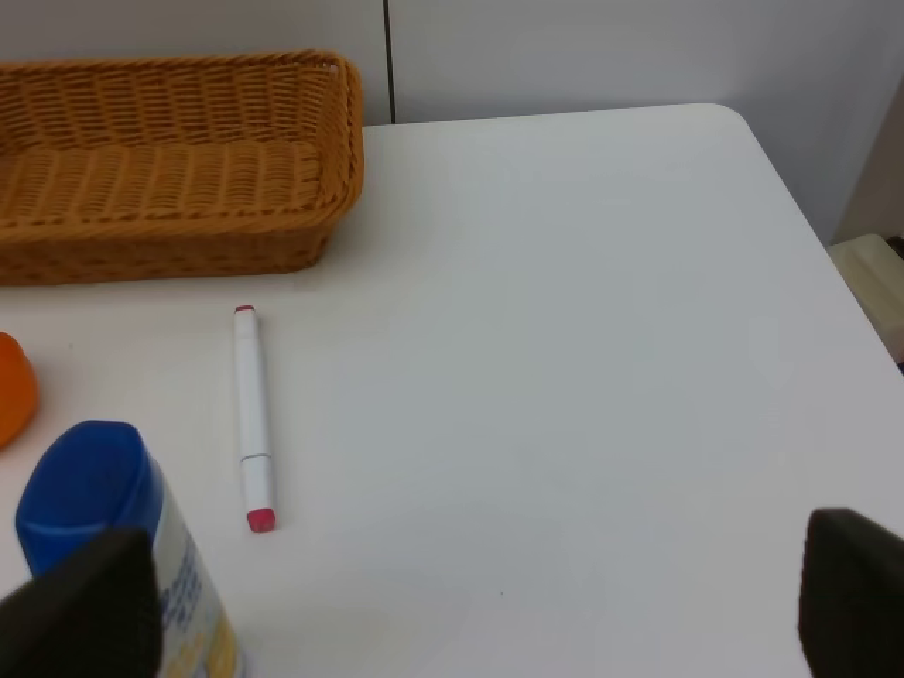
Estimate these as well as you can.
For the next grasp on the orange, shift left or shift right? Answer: Left.
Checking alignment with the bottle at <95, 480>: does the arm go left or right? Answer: Left.
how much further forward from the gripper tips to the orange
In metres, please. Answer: ~0.310 m.
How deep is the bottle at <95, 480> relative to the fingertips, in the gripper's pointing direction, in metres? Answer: ~0.120 m.
